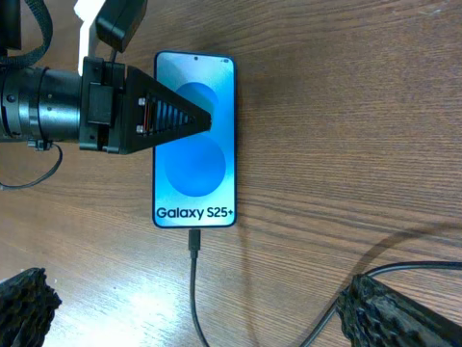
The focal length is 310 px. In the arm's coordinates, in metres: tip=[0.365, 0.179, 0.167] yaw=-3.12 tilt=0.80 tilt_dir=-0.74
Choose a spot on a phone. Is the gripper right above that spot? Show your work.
Phone: at (195, 160)
Where the gripper would land: (340, 237)
Gap right in the image ~ -0.115 m
Gap up in the image ~ 0.062 m
Image right, in the arm's axes = (cos(yaw), sin(yaw)) = (cos(-3.12), sin(-3.12)) = (-1.000, -0.022)
Image up, in the arm's axes = (-sin(yaw), cos(yaw)) = (0.022, -1.000)
Move = gap right * image right + gap up * image up = -0.115 * (-1.000, -0.022) + 0.062 * (0.022, -1.000) = (0.116, -0.059) m
Goal = tip + move = (0.365, 0.179) + (0.116, -0.059) = (0.481, 0.120) m
Distance to move = sqrt(0.116**2 + (-0.059)**2) = 0.130 m
Lined up (within 0.02 m)? 0.130 >= 0.02, so no
